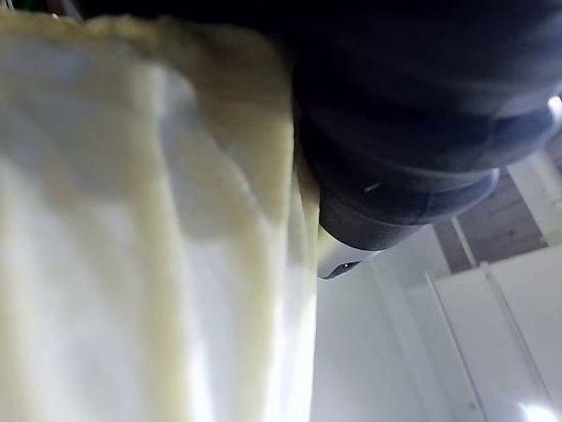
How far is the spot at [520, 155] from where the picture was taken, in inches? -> Roughly 2.4 in.
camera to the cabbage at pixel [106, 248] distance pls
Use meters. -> Maybe 0.057 m.
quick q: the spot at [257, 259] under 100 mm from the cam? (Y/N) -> Y
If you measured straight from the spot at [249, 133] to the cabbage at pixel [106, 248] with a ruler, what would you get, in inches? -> Best guess: 1.5 in.
